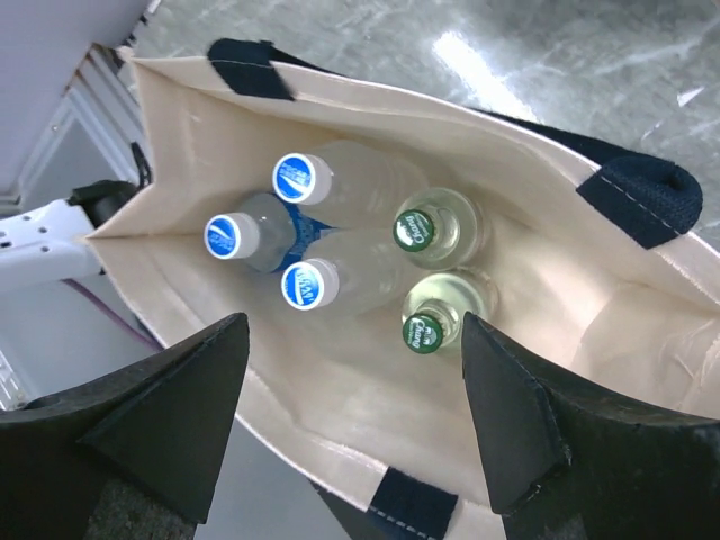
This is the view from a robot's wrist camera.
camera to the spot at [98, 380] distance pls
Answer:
~8.9 centimeters
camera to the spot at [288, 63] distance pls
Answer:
~21.1 centimeters
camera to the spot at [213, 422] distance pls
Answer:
~11.5 centimeters
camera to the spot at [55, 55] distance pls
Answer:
~57.3 centimeters
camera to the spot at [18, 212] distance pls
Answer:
~68.9 centimeters
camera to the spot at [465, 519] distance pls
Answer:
~21.1 centimeters
